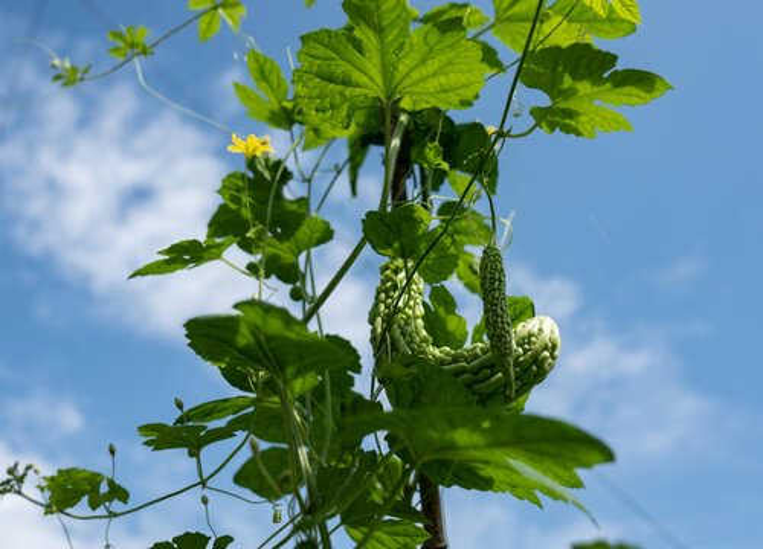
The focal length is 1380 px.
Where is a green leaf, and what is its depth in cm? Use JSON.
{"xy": [492, 449], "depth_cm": 64.4}
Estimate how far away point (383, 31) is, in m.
0.84
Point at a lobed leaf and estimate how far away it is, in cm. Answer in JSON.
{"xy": [586, 89], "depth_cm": 85.8}
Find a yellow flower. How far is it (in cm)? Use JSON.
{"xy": [251, 145], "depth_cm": 100.0}
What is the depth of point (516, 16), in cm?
101.3
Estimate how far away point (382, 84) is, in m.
0.88
